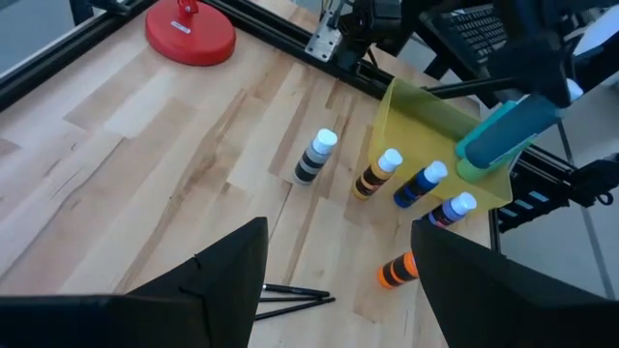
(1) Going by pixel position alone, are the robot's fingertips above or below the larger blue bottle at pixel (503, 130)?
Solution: below
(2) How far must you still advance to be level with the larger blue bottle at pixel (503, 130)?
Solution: approx. 344 mm
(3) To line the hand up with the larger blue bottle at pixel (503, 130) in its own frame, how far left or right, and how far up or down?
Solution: right by 261 mm / down by 34 mm
